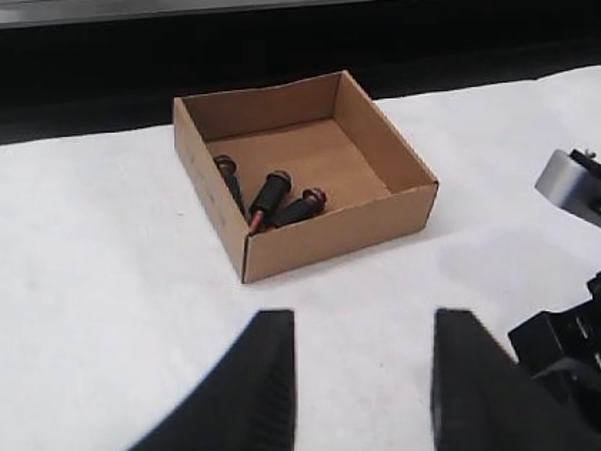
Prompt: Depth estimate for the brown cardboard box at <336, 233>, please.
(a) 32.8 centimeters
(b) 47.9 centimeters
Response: b

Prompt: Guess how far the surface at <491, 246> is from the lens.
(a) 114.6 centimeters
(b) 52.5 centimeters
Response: b

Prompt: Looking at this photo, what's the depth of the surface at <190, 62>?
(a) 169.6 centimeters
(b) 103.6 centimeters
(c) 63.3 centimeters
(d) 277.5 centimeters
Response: c

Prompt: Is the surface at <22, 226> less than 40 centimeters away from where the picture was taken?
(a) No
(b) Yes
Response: a

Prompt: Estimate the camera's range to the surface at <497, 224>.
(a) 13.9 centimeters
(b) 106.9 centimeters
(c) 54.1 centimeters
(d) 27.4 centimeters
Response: c

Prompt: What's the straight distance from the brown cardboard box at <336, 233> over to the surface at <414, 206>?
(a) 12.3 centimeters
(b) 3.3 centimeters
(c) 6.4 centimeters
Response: c

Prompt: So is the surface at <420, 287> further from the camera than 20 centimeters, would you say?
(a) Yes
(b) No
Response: a

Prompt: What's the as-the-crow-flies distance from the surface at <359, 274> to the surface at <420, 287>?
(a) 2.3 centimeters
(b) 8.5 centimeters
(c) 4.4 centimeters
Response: c

